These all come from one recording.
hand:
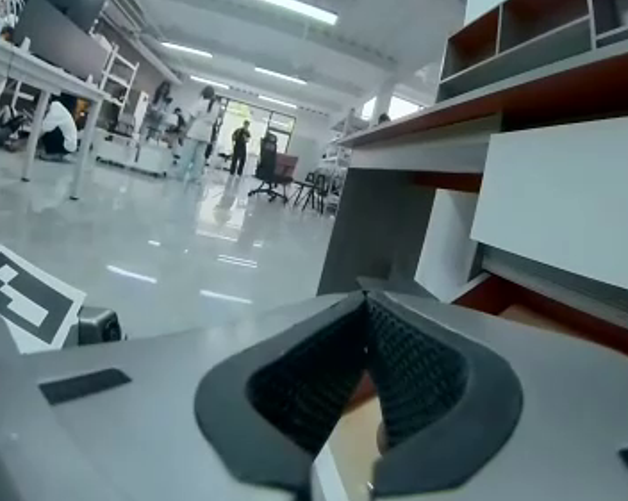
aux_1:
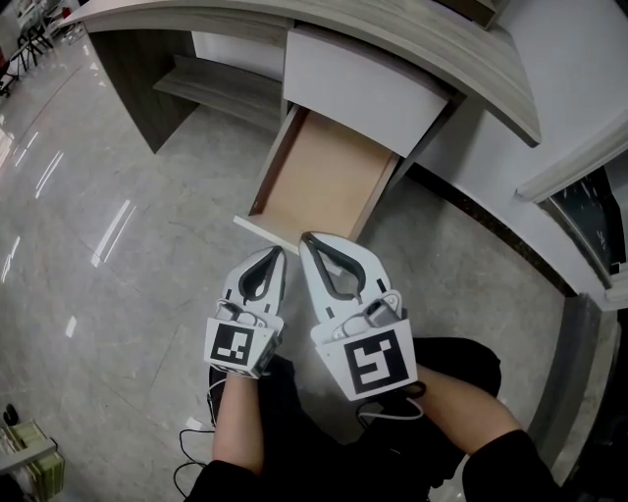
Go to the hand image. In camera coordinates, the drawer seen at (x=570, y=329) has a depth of 0.21 meters.
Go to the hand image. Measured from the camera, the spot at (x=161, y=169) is 3.69 meters away.
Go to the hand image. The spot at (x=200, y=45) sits 3.97 meters from the camera.
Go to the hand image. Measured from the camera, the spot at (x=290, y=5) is 2.33 meters away.
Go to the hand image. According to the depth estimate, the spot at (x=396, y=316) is 0.10 meters from the camera.
